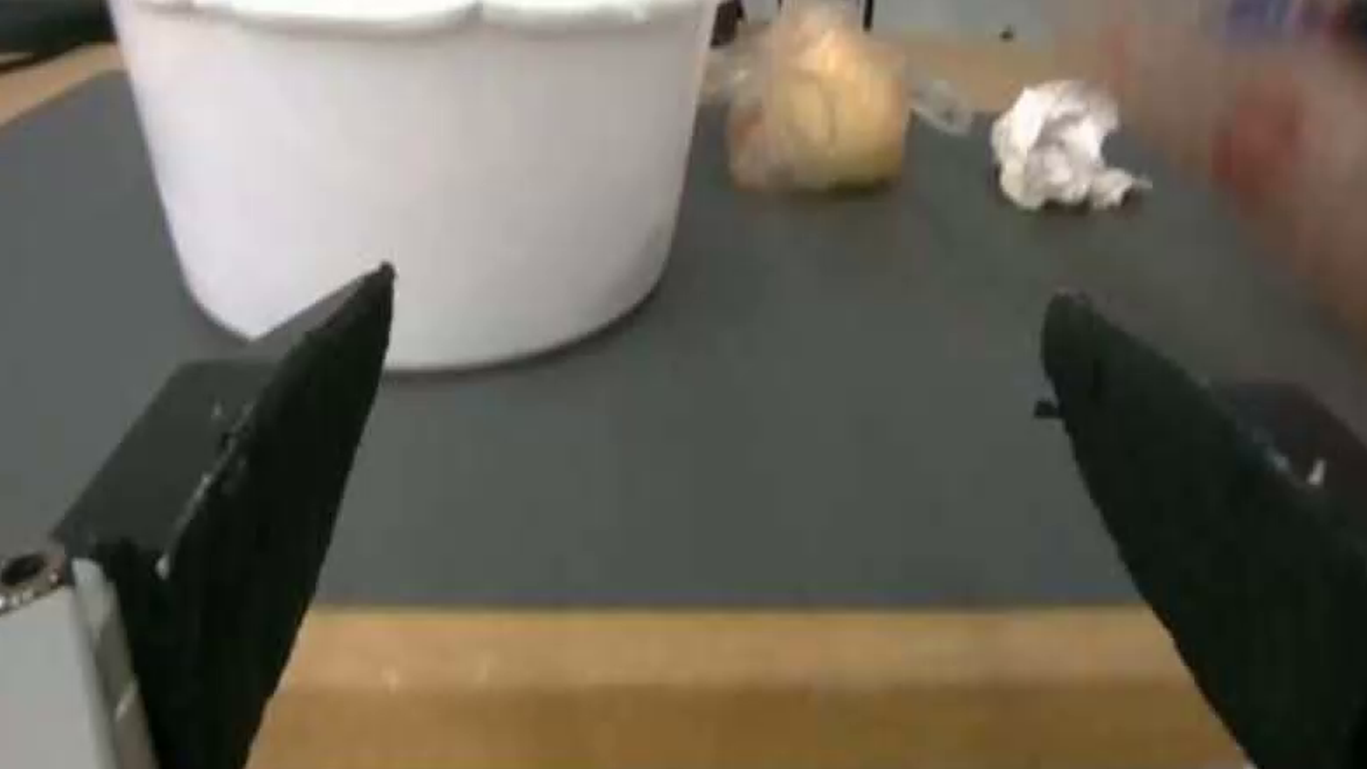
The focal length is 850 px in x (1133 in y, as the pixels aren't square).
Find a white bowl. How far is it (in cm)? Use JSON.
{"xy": [433, 88], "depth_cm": 23.6}
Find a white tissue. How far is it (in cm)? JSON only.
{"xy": [1048, 140], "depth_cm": 43.8}
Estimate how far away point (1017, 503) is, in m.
0.249
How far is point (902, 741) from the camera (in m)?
0.205
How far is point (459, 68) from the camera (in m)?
0.235
